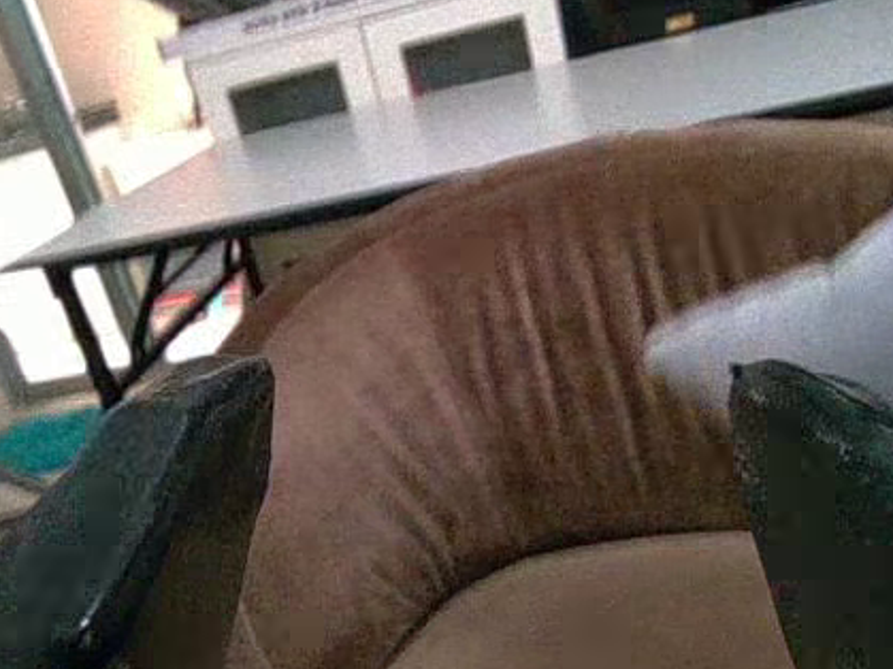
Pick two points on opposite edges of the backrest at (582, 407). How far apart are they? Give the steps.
Real span ≈ 37.4 cm
Opposite edges: (482, 176), (638, 535)
Apparent span = √((638 - 482)² + (535 - 176)²) = 391 px
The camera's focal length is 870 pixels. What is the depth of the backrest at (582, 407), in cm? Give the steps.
Depth = focal length · real span / apparent span = 870 · 37.4 / 391 = 83.2 cm
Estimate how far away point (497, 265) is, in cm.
81.1
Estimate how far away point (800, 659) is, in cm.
8.8
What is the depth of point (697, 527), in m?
0.785
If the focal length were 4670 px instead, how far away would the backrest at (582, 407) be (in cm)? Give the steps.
Depth = focal length · real span / apparent span = 4670 · 37.4 / 391 = 446.7 cm
